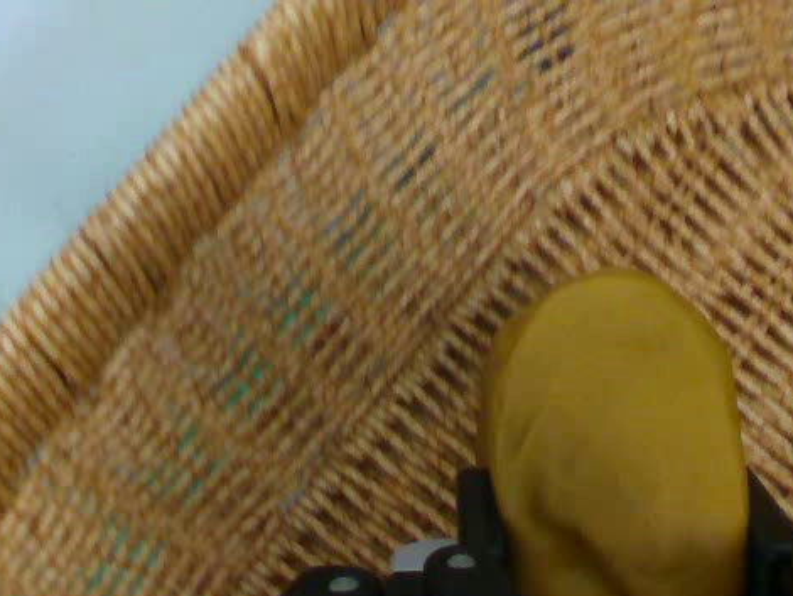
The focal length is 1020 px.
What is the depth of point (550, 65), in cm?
23.9
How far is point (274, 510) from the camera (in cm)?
23.2
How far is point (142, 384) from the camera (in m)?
0.210
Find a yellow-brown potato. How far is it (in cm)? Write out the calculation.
Location: (618, 465)
Edges: (495, 490), (743, 462)
Span in the image = sqrt((743 - 495)^2 + (490 - 462)^2) = 250 px
Actual span: about 4.1 cm
Depth = focal length * actual span / span in the image = 1020 * 4.1 / 250 = 16.7 cm
